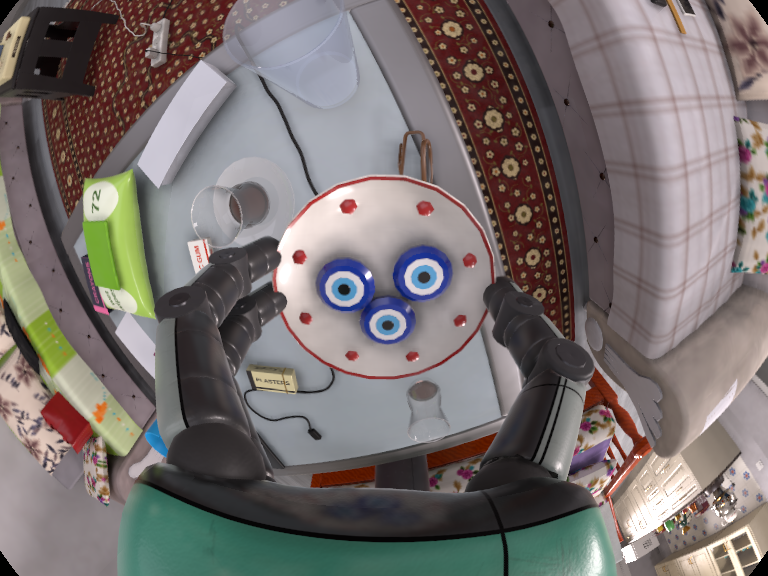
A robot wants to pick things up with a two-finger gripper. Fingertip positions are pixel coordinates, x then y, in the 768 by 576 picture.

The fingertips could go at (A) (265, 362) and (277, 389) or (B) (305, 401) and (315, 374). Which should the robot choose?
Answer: A

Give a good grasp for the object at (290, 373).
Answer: [[272, 355], [276, 395]]

